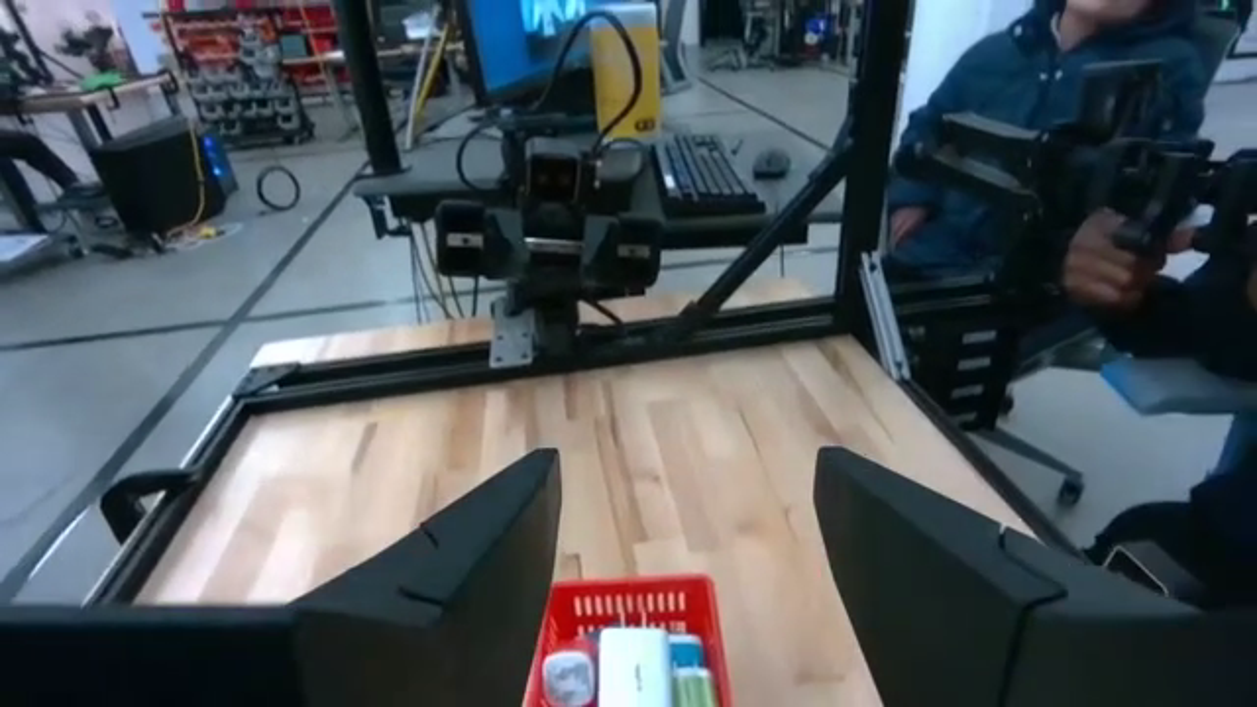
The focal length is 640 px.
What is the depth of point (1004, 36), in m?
1.319
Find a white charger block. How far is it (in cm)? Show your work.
Position in the image: (635, 651)
Opposite edges: (600, 666), (670, 666)
Size in pixels = 670 − 600 = 70 px
Physical size ≈ 3.8 cm
Distance = focal length × physical size ÷ size in pixels = 640 × 3.8 ÷ 70 = 34.7 cm
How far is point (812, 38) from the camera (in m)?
5.192
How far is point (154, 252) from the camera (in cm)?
358.7
